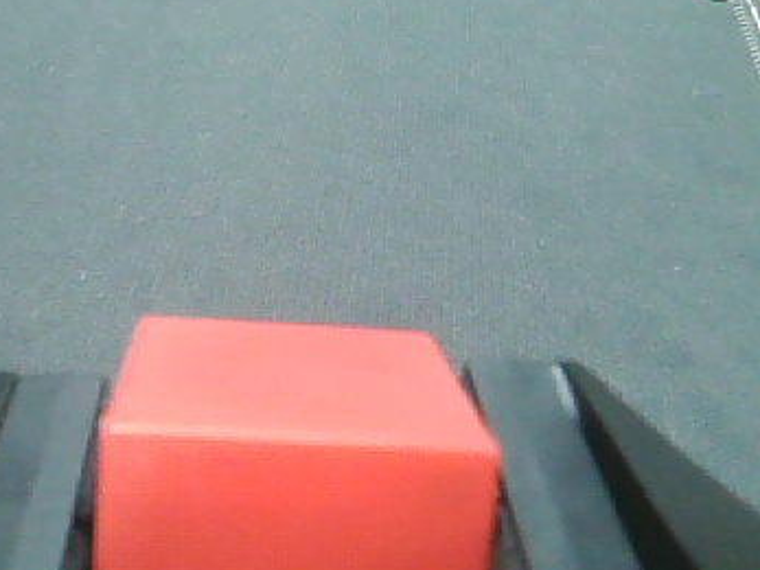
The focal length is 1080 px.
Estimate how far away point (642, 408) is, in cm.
45.8
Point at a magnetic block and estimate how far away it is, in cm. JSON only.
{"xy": [298, 476], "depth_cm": 9.1}
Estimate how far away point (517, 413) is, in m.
0.100
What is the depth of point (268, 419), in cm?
9.4
